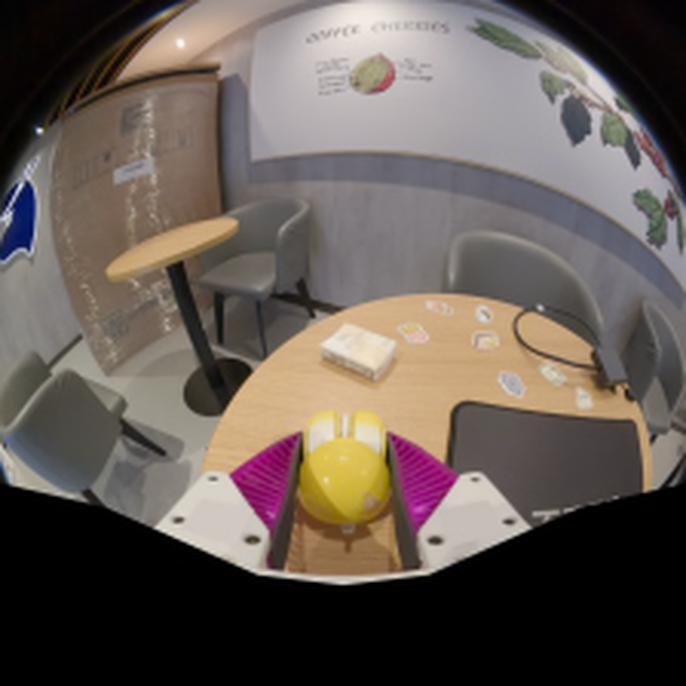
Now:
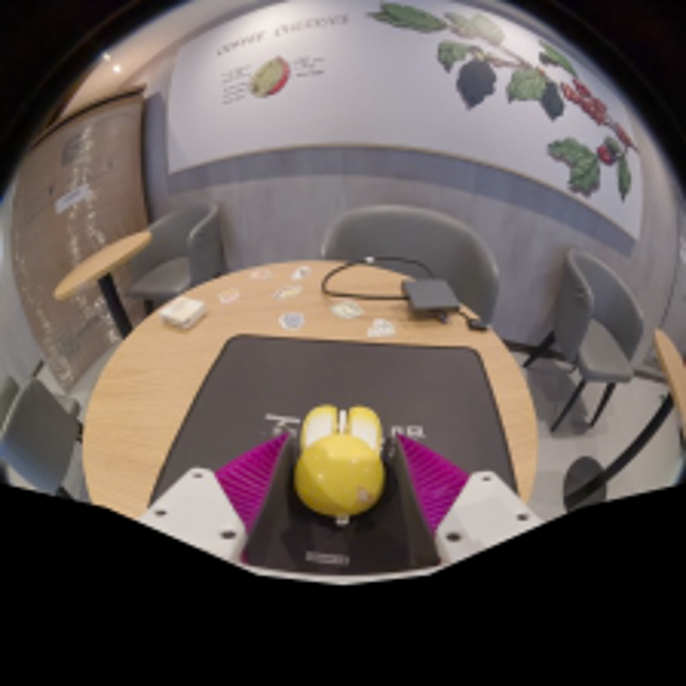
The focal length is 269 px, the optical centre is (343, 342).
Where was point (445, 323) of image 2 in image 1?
[615, 393]
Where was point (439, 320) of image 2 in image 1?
[612, 389]
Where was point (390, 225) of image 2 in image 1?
[503, 254]
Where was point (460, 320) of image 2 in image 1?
[620, 389]
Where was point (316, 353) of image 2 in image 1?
[553, 432]
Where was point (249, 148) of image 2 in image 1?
[349, 146]
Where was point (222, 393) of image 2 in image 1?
hidden
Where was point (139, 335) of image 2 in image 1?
[281, 372]
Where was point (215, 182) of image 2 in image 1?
[306, 177]
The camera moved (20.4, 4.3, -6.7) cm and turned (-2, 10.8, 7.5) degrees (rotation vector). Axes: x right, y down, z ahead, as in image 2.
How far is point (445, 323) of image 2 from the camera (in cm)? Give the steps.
Same point in image 1: (615, 393)
Lens distortion: too large to triangulate
Estimated depth ≈ 34.2 cm
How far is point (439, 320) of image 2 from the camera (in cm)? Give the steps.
Same point in image 1: (612, 389)
Lens distortion: too large to triangulate
Estimated depth ≈ 34.8 cm
